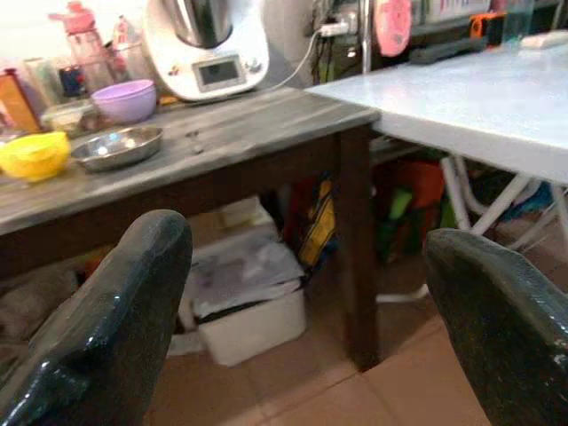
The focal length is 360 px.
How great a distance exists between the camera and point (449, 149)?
19.91 inches

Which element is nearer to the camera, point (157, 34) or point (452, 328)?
point (452, 328)

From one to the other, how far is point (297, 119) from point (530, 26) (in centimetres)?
83.5

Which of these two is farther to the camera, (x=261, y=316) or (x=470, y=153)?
(x=261, y=316)

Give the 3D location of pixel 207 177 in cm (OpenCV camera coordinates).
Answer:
(-11.9, -5.0, 54.5)

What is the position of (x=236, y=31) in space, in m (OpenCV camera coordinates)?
(-0.125, -0.455, 0.908)

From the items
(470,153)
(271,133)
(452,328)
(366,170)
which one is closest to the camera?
(452,328)

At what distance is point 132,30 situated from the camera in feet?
3.25

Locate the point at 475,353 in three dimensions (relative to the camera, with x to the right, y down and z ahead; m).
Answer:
(0.042, 0.032, 0.078)

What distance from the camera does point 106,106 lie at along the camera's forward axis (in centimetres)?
78.5

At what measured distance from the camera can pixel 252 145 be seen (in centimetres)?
55.1

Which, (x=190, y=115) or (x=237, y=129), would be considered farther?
(x=190, y=115)

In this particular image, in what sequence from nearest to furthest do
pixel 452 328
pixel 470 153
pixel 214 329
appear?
pixel 452 328 → pixel 470 153 → pixel 214 329

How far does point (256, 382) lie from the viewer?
99.0 centimetres

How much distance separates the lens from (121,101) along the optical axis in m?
0.78

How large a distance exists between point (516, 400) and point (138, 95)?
0.86 m

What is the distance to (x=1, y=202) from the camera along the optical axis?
1.707 feet

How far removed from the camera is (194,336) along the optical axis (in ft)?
3.74

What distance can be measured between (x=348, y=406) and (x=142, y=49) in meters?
1.09

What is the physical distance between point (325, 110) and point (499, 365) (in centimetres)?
62.7

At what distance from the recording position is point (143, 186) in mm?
501

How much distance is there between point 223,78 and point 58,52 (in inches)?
18.89

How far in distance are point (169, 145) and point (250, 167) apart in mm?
167
